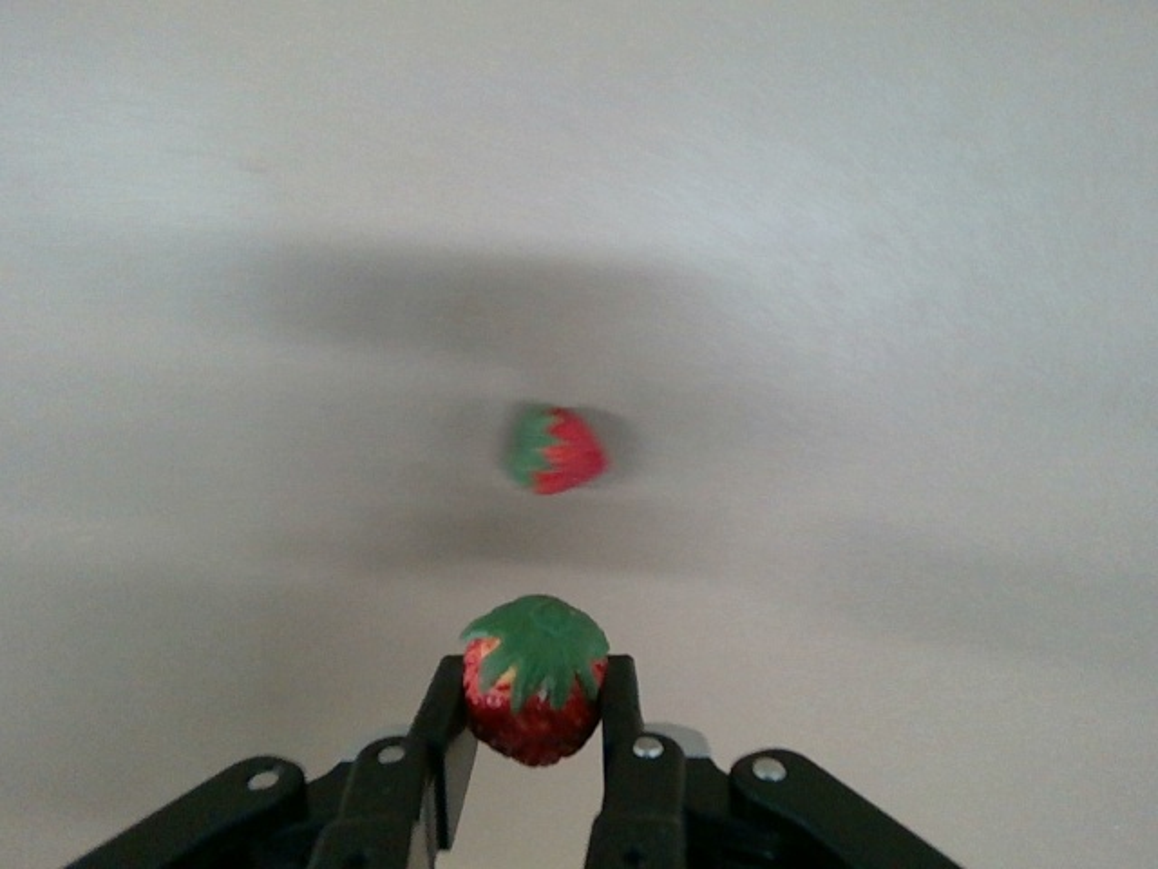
- the strawberry at (536, 652) camera depth: 135mm
- the strawberry at (536, 652) - width: 27mm
